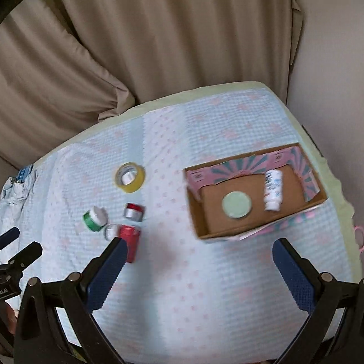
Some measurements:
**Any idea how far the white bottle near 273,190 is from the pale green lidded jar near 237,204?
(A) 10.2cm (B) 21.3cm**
A

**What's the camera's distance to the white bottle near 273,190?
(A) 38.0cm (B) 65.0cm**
A

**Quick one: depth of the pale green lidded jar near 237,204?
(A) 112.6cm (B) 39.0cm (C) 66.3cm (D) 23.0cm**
B

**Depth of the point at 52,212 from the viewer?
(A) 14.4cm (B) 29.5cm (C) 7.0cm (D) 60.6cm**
D

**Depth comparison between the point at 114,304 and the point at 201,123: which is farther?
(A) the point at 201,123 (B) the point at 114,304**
A

